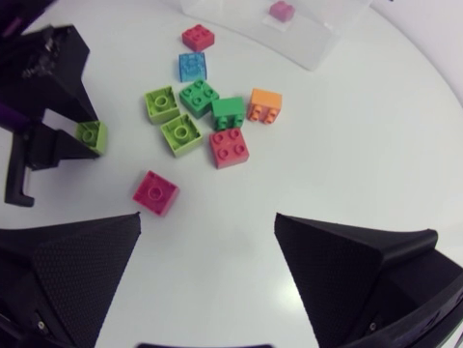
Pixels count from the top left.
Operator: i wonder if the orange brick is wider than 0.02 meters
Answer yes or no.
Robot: yes
